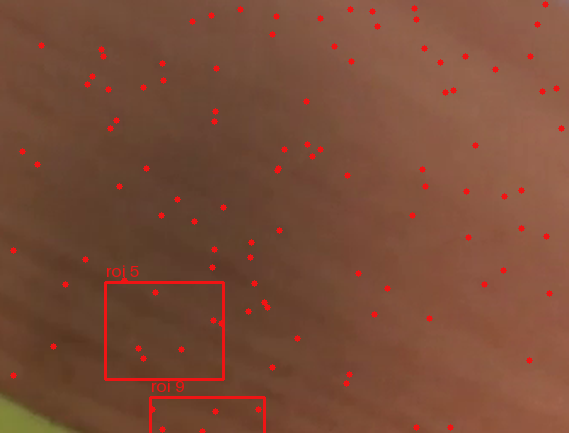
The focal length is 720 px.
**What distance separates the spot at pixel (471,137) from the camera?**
0.177m.

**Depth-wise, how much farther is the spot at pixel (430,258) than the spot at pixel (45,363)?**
0.034m.

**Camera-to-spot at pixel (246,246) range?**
0.150m.

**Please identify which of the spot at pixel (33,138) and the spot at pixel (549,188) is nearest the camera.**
The spot at pixel (33,138).

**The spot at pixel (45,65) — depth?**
0.145m.

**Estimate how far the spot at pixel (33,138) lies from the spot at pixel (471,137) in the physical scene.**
0.105m.

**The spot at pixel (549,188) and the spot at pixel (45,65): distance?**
0.130m.

